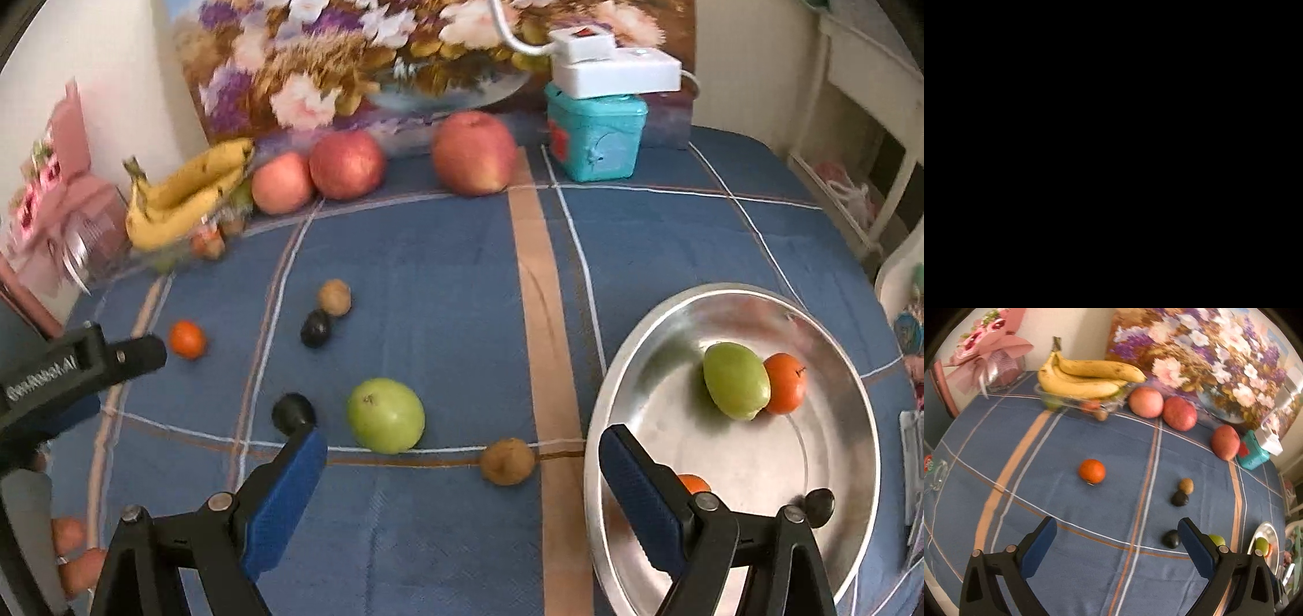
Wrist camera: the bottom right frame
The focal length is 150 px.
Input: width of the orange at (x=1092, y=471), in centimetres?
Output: 3.8cm
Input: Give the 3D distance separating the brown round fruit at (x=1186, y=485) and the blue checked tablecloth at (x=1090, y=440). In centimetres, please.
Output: 17.7cm
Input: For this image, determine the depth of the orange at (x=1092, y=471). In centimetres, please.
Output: 18.9cm
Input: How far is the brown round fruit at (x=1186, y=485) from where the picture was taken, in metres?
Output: 0.211m
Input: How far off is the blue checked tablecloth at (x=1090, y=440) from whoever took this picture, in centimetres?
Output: 24.4cm
